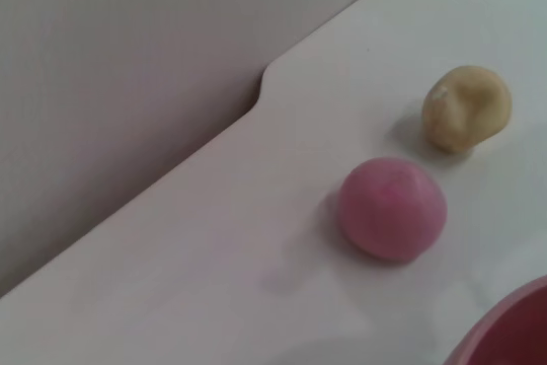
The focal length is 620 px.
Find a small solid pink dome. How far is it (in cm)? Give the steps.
Location: (391, 209)
Opposite edges: (344, 184), (441, 233)
Span in pixels = √((441 − 344)² + (233 − 184)²) = 109 px
True span ≈ 6.3 cm
Depth = focal length × true span ÷ span in pixels = 620 × 6.3 ÷ 109 = 35.8 cm
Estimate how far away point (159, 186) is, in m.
0.400
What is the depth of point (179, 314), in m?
0.340
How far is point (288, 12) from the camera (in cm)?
47.3
